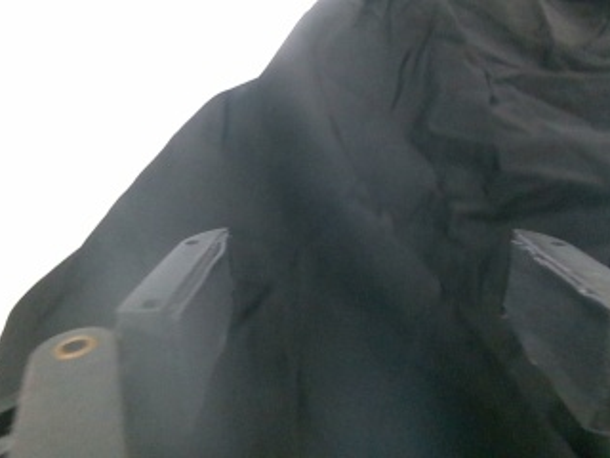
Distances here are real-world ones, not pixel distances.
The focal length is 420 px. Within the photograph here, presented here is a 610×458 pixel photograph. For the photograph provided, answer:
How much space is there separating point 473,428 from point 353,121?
131mm

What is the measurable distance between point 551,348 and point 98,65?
0.24 metres

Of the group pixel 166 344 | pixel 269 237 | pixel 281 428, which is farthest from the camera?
pixel 269 237

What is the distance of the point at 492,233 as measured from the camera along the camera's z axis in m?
0.16

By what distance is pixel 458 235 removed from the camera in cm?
16.0

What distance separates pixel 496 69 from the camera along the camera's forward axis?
190 millimetres

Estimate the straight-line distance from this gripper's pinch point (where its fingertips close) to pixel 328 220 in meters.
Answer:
0.06

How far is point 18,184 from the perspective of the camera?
0.593ft

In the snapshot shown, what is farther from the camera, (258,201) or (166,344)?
(258,201)

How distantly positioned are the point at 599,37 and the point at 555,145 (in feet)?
0.26

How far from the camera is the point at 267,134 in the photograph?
18.5 centimetres

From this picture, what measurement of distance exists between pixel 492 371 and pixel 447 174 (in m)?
0.08

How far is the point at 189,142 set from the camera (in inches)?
7.40

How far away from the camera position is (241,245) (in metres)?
0.16

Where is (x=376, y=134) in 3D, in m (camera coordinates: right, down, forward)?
(0.032, -0.042, 0.183)

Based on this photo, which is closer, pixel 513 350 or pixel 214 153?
pixel 513 350

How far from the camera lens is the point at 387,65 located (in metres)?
0.20

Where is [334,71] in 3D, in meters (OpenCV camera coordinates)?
(0.014, -0.076, 0.199)

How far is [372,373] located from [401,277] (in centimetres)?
3.9

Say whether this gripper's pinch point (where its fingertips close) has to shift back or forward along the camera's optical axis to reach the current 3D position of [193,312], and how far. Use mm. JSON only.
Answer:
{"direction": "back", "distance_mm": 37}

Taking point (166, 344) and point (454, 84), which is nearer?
point (166, 344)

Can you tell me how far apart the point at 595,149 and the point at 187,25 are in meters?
0.22

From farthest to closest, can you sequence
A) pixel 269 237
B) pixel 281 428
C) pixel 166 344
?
pixel 269 237
pixel 281 428
pixel 166 344

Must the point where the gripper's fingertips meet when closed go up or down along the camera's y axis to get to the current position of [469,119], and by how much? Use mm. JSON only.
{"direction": "up", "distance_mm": 54}

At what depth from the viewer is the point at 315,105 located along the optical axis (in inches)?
7.42

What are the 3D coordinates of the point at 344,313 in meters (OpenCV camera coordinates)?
(0.014, 0.030, 0.144)

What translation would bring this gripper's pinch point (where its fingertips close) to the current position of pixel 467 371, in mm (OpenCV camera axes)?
(33, 36, 9)
